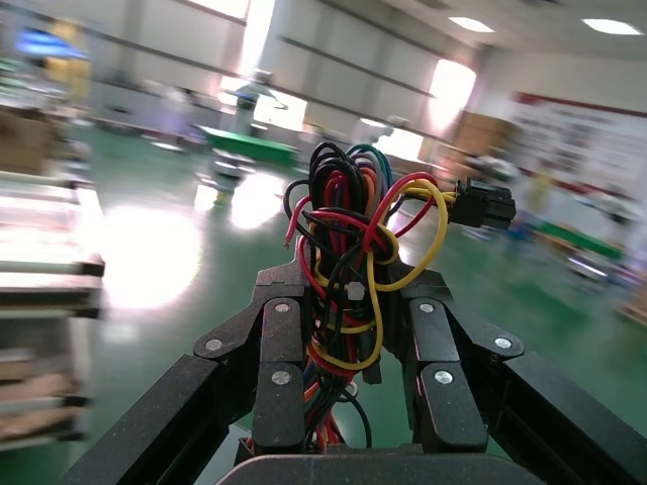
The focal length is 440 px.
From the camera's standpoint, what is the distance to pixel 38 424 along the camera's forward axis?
1104 mm

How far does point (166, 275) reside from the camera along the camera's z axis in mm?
2698

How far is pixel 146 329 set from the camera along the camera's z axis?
2.125 metres

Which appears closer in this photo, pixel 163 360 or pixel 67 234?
pixel 67 234

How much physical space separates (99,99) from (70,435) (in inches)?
230.69

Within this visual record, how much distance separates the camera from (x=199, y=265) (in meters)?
2.966

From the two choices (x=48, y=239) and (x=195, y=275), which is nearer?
(x=48, y=239)

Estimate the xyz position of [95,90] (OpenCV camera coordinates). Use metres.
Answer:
(-3.069, -2.047, 5.861)

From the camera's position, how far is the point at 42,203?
1.269 meters

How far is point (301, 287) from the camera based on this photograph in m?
0.122

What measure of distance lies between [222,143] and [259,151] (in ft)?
1.416

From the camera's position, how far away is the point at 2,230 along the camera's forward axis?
1.035m

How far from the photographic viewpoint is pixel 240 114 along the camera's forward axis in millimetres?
6309

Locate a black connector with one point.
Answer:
(482, 201)

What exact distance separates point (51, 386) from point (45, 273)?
37.8 cm

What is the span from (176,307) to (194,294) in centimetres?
19.7

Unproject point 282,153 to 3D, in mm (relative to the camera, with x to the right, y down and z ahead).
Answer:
(-500, -1083, 5349)

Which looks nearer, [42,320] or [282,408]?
[282,408]
